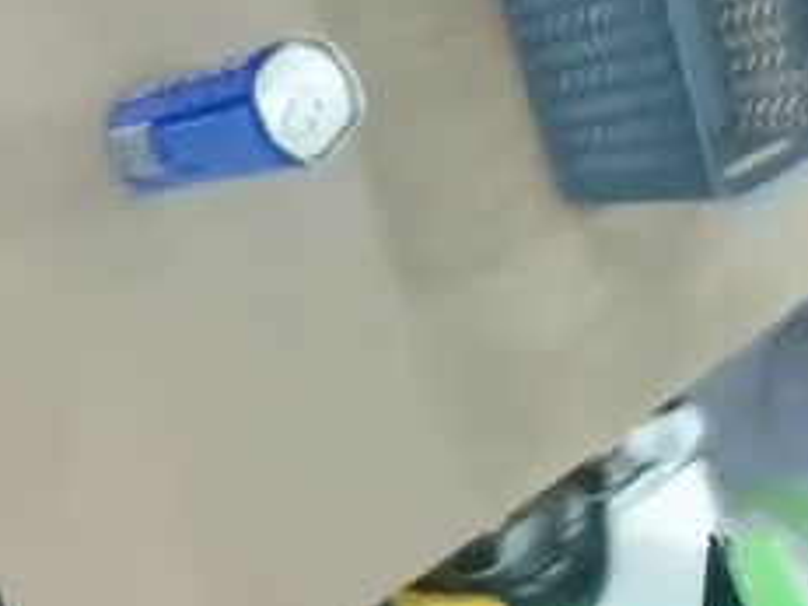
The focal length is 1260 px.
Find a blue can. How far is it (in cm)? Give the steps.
Pixel: (278, 110)
Endpoints: (216, 63), (253, 172)
Apparent size = sqrt((253 - 216)**2 + (172 - 63)**2) = 115 px
True size ~ 4.8 cm
Distance from the camera = focal length * true size / apparent size = 1260 * 4.8 / 115 = 52.6 cm
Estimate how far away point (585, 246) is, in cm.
79.4
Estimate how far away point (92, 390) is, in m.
0.58
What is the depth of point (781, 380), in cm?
253.8
